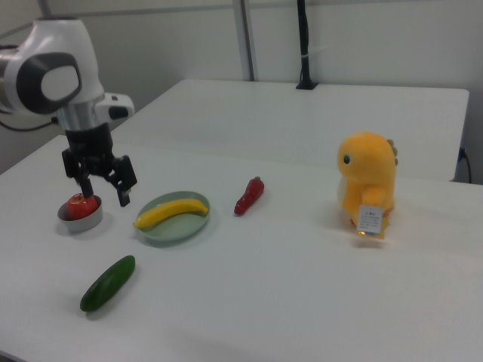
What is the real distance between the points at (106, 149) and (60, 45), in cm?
20.0
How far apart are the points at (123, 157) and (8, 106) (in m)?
0.21
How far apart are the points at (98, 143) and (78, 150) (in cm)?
3.8
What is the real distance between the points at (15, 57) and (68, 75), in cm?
7.4
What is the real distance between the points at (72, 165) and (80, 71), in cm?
22.2
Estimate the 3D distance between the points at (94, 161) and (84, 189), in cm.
9.0
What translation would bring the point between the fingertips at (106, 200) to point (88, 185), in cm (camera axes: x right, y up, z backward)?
-3.9, 2.8, -0.9
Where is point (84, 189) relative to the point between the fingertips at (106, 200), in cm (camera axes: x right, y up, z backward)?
-4.5, 2.1, 0.1
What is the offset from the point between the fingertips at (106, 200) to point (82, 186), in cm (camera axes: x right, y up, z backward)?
-4.6, 2.7, 0.5
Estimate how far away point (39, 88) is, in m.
0.66
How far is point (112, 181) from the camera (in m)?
0.85
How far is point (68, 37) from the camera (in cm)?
71.1
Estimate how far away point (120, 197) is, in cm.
86.8
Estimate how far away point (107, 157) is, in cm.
83.3
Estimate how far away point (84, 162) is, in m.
0.85
